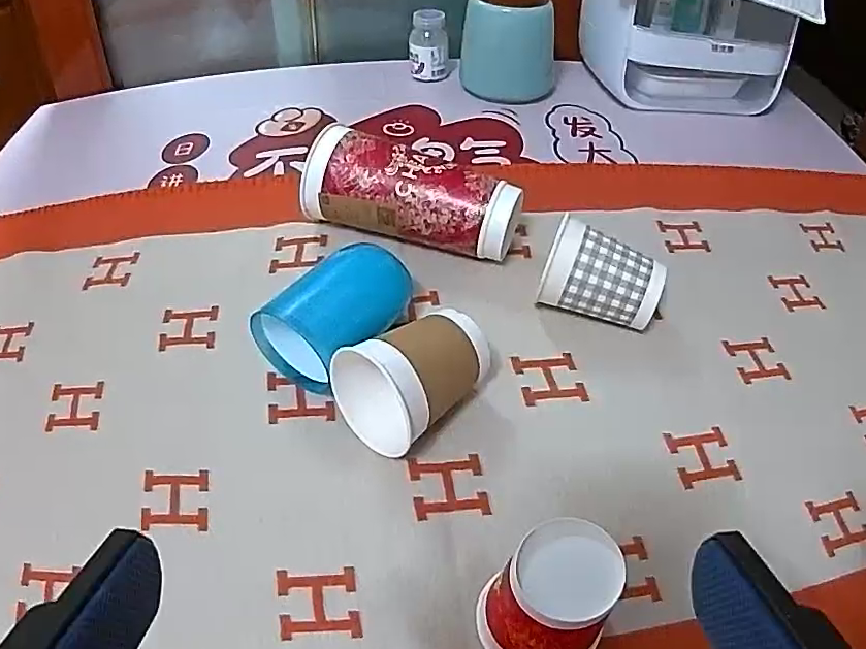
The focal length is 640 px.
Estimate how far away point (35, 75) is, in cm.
181.1
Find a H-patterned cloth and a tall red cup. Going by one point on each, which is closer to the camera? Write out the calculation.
H-patterned cloth: pixel (63, 378), depth ≈ 43.0 cm
Tall red cup: pixel (367, 182), depth ≈ 47.8 cm
Comparison: 43.0 < 47.8
Closer to the camera: H-patterned cloth
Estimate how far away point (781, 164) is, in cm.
63.5
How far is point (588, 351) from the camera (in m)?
0.45
